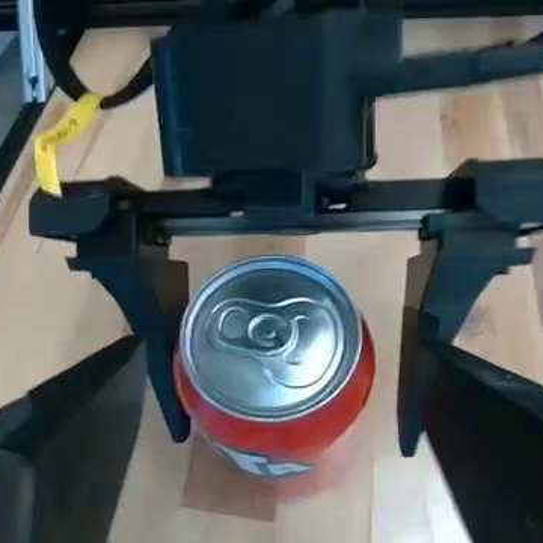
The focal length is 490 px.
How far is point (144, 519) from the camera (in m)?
0.235
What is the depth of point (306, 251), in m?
0.305
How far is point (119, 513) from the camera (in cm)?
23.8
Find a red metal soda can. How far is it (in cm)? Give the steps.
Location: (276, 356)
Opposite edges: (182, 338), (366, 399)
Apparent size = √((366 - 182)² + (399 - 338)²) = 194 px
Physical size ≈ 5.9 cm
Distance from the camera = focal length × physical size / apparent size = 490 × 5.9 / 194 = 14.9 cm
